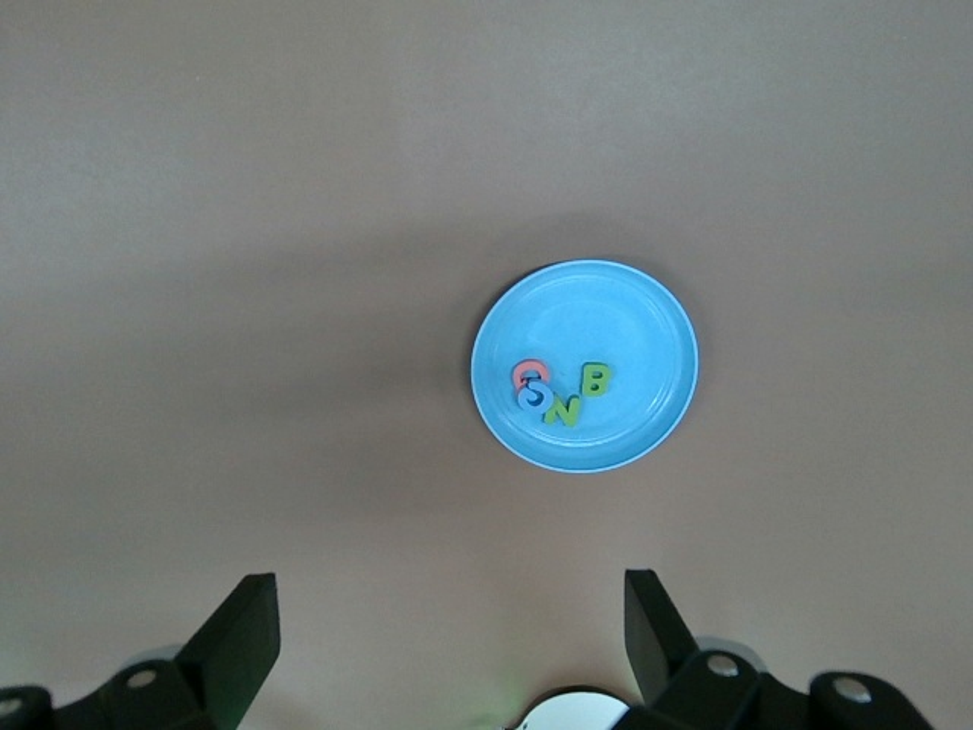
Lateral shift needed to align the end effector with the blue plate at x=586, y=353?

4.0 inches right

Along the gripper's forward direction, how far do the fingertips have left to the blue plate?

14.6 inches

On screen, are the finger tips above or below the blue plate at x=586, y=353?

below

